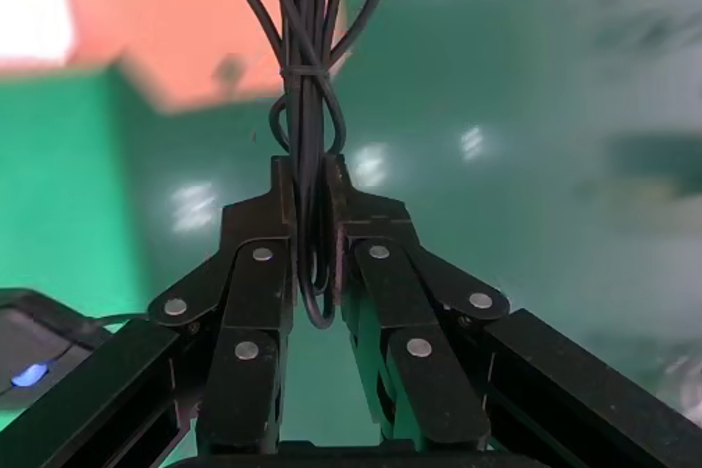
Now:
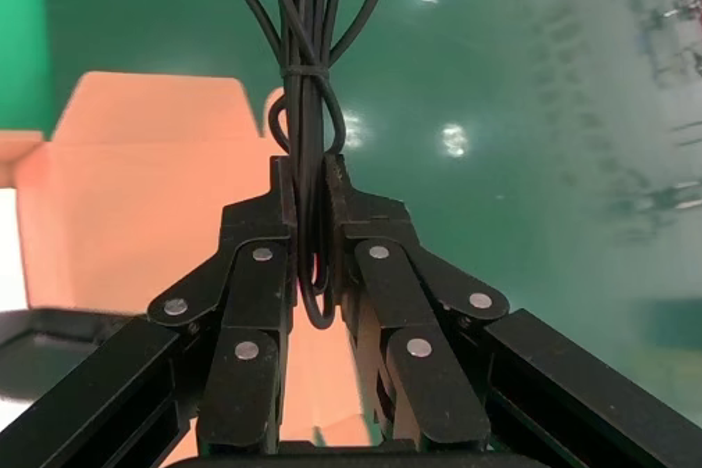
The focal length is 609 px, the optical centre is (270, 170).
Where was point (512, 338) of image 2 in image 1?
on the gripper
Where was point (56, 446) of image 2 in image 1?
on the gripper
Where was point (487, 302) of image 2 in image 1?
on the gripper
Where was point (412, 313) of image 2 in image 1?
on the gripper
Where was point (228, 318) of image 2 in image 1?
on the gripper
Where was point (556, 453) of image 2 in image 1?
on the gripper
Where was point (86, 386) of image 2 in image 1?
on the gripper
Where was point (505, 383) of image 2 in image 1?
on the gripper
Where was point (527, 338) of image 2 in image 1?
on the gripper
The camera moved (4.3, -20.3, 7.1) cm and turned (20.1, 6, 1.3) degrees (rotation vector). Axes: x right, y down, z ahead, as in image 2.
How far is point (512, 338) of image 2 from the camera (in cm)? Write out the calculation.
Match in image 1: it moves with the camera, so can't triangulate
Depth ≈ 9.2 cm
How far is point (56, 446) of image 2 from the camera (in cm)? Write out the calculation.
Match in image 1: it moves with the camera, so can't triangulate
Depth ≈ 7.4 cm
